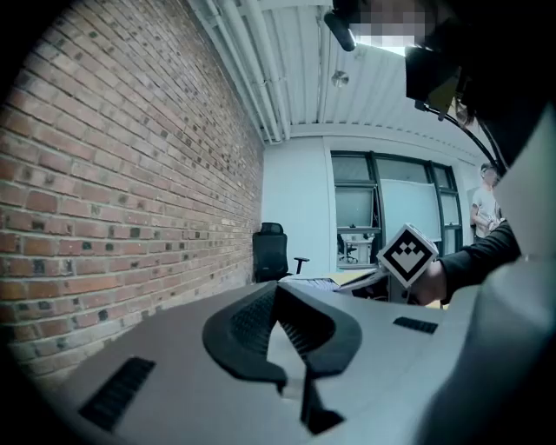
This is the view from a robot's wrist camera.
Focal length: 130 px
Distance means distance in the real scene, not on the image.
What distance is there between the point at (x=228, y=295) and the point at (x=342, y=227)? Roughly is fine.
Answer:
roughly 2.4 m
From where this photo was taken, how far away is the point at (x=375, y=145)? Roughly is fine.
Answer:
roughly 2.0 m
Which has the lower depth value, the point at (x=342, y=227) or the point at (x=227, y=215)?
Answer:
the point at (x=227, y=215)
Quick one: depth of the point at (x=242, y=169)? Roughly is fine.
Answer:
roughly 1.4 m
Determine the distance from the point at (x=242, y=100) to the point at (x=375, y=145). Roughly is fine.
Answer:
roughly 2.4 m
